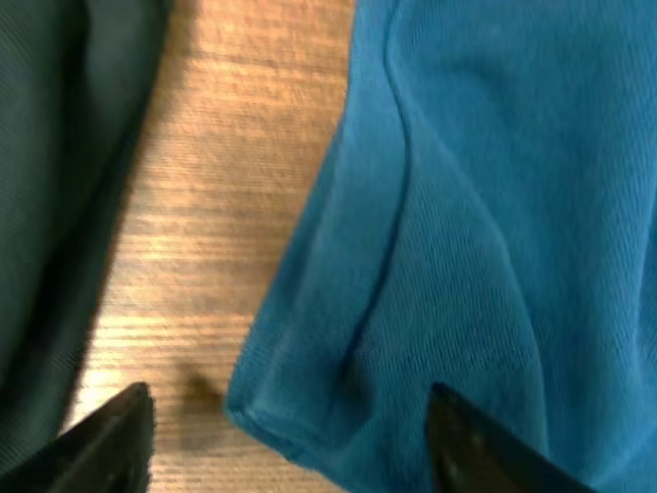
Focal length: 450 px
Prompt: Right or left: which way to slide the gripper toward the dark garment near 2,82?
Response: left

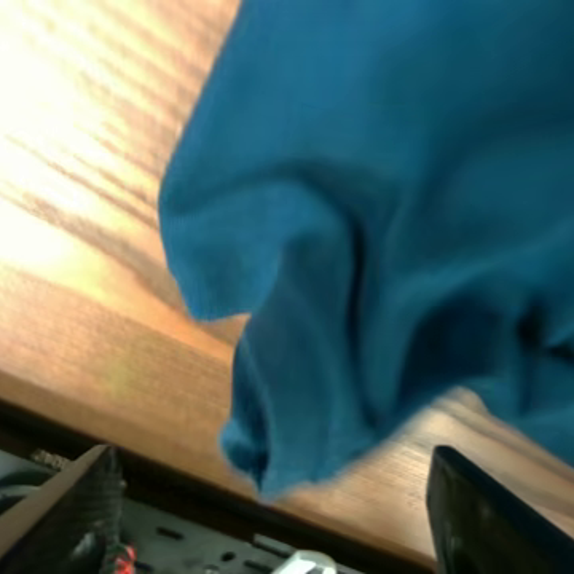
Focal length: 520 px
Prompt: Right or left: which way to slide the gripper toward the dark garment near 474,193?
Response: right

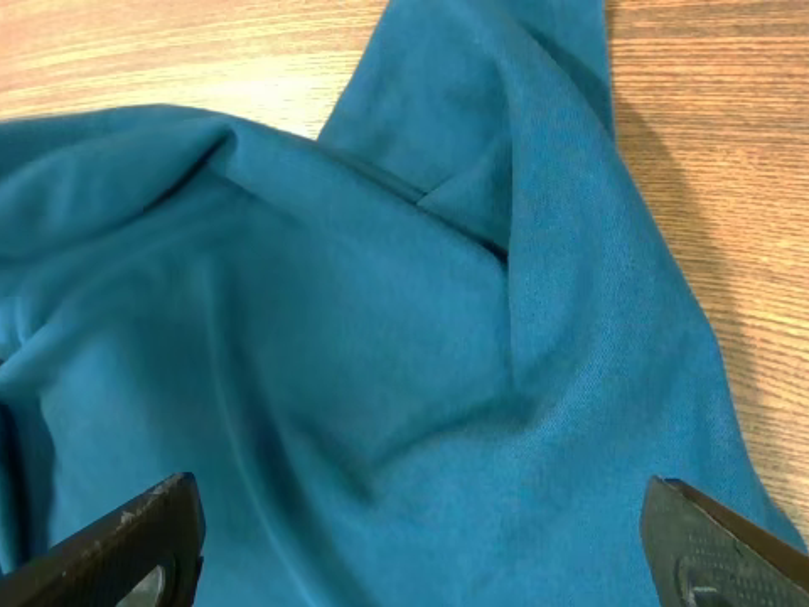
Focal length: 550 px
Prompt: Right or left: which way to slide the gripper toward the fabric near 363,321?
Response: left

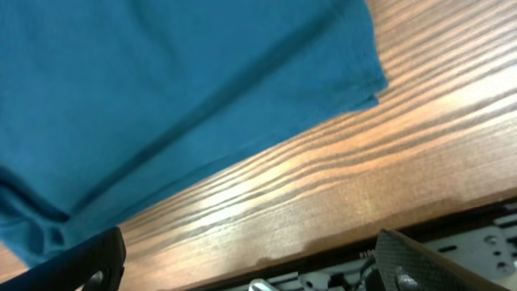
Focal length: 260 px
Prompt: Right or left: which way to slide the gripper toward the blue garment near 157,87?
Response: left

